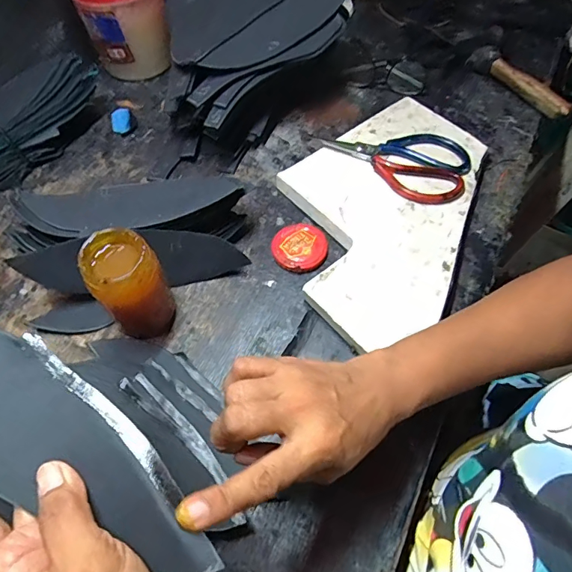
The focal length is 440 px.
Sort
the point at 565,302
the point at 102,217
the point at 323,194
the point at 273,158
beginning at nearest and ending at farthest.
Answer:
1. the point at 565,302
2. the point at 102,217
3. the point at 323,194
4. the point at 273,158

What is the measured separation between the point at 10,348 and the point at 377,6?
752 millimetres

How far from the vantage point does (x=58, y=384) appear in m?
0.24

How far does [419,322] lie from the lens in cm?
40.8

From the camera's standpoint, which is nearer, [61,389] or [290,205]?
[61,389]

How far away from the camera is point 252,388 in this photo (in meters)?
0.26

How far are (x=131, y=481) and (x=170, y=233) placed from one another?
0.877ft

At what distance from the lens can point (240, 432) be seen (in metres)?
0.24

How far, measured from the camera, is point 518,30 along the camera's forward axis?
0.67 meters

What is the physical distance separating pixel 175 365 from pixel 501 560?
0.953 feet

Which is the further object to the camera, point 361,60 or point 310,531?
point 361,60

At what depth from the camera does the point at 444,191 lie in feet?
1.60

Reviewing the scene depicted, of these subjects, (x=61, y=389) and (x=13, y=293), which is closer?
(x=61, y=389)

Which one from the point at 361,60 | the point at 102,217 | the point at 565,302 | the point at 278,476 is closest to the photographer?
the point at 278,476

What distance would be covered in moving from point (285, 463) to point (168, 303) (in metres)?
0.24

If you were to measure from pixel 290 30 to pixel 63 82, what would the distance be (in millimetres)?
298

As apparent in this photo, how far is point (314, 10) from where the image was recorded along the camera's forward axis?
0.55 m

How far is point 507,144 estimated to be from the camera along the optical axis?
0.56 meters

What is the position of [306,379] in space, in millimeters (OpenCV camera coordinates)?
(13, 59, 276)

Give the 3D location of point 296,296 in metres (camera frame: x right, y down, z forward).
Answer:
(0.010, 0.010, 0.455)

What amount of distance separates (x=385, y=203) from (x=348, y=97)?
0.715ft

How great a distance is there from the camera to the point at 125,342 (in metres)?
0.43

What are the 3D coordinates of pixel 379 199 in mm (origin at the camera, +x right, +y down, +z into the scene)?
(105, -96, 488)
